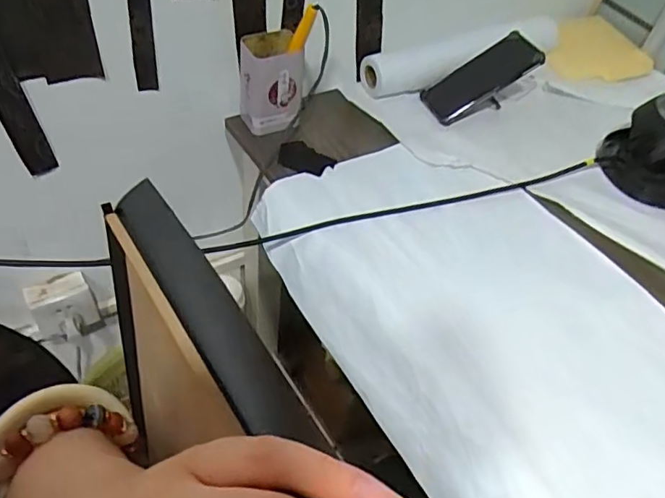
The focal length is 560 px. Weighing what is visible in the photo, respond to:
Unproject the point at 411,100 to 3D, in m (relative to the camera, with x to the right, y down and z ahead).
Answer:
(0.120, -0.227, 0.856)

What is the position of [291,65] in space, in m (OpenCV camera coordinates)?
(-0.054, -0.242, 0.730)

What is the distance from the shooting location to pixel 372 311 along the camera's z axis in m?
0.599

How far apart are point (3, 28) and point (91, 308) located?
441mm

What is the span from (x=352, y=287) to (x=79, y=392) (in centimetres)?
36.9

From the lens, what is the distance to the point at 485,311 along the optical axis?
611 mm

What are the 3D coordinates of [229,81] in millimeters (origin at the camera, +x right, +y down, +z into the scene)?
(-140, -228, 752)

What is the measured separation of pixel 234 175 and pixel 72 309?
32.6 cm

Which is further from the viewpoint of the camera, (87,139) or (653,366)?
(87,139)

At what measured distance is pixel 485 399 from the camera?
0.545m

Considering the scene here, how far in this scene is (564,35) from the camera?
970 millimetres

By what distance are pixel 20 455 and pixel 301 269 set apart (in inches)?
15.88

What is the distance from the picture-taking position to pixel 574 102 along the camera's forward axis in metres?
0.904

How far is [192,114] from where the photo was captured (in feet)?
2.540

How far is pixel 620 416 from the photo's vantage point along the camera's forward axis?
542 mm

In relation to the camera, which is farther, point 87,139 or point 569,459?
point 87,139

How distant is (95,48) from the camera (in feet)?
2.219

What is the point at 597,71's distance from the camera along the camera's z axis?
983mm

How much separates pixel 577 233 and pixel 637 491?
0.309m

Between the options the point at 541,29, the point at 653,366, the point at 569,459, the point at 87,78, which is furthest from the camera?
the point at 541,29

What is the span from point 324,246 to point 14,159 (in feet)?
1.311

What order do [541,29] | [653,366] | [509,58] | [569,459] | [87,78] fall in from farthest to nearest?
[541,29]
[509,58]
[87,78]
[653,366]
[569,459]
